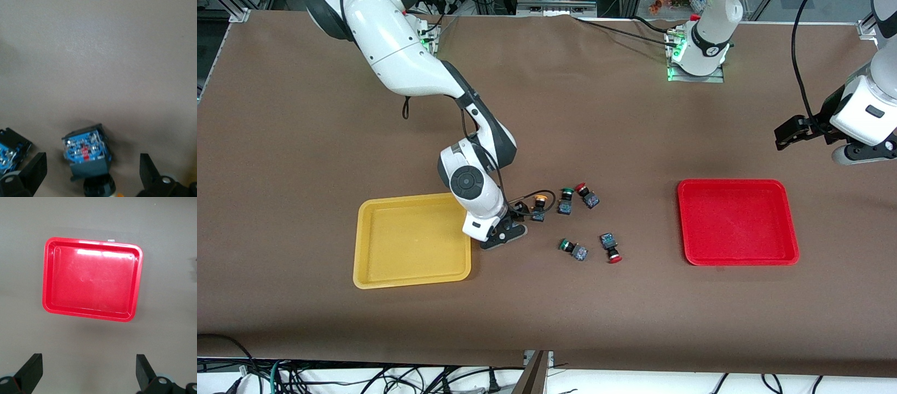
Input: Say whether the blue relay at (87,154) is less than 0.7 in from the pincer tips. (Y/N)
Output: N
